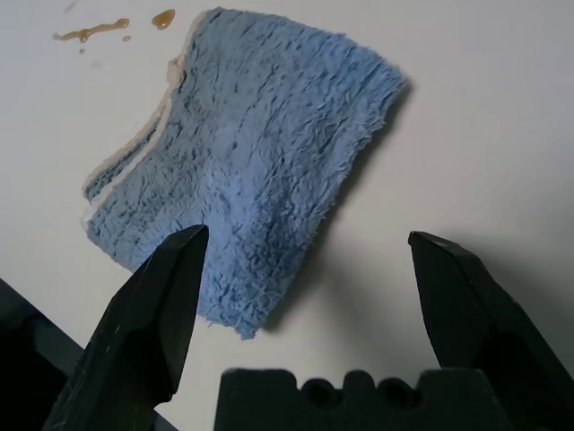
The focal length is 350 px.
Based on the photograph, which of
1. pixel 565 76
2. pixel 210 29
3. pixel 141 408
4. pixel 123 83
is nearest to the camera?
pixel 141 408

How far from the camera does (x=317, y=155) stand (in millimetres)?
147

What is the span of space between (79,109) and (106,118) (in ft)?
0.10

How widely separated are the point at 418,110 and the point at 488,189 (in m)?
0.04

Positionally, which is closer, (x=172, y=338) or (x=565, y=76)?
(x=172, y=338)

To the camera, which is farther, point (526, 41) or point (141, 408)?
point (526, 41)

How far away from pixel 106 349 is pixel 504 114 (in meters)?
0.16

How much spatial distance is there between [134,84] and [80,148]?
0.06 metres

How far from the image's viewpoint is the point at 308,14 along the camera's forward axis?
0.19m

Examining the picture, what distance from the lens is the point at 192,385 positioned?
0.547 ft

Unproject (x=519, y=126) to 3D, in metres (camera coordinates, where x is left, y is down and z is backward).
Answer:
(-0.093, -0.035, -0.136)

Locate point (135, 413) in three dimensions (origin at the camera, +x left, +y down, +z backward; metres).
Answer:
(0.030, 0.040, -0.071)

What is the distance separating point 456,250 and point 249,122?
96 millimetres

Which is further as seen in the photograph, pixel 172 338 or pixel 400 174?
pixel 400 174

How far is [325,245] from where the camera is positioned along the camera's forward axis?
15.7 cm

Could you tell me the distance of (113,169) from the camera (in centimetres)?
19.5

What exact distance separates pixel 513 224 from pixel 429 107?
0.194 feet

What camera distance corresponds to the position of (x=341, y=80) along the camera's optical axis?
14.6 centimetres

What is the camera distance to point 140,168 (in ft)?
0.58

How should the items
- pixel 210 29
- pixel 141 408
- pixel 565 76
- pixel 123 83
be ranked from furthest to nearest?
pixel 123 83, pixel 210 29, pixel 565 76, pixel 141 408

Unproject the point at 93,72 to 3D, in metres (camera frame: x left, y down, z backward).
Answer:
(0.135, -0.103, -0.251)

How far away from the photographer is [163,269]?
0.09 metres

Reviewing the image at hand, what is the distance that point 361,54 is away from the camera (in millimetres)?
147
